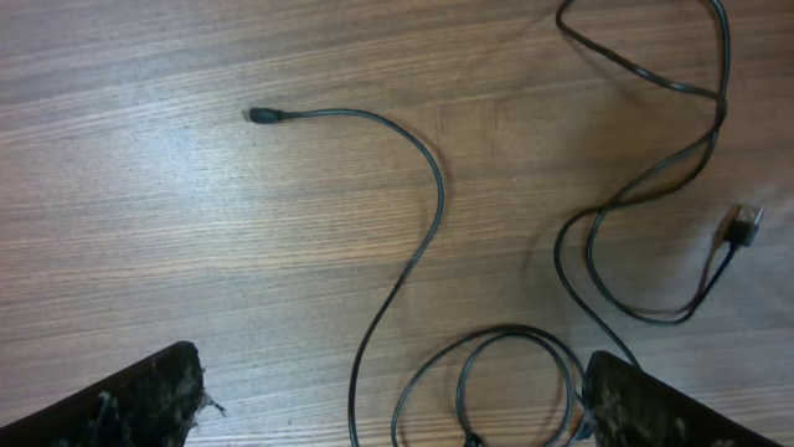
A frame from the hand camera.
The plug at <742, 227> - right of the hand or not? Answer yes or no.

yes

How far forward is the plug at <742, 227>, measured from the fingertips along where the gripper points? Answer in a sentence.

Measured along the approach axis, the fingertips are short of the plug at <742, 227> by 18.1 centimetres.

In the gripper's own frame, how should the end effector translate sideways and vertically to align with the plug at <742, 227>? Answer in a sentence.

To center the plug at <742, 227> on the tool axis, the gripper moves 24.3 centimetres right and 5.3 centimetres down.

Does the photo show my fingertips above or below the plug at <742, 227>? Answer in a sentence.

The fingertips appear below the plug at <742, 227> in the photo.

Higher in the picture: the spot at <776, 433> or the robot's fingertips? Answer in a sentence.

In the picture, the robot's fingertips appear higher than the spot at <776, 433>.

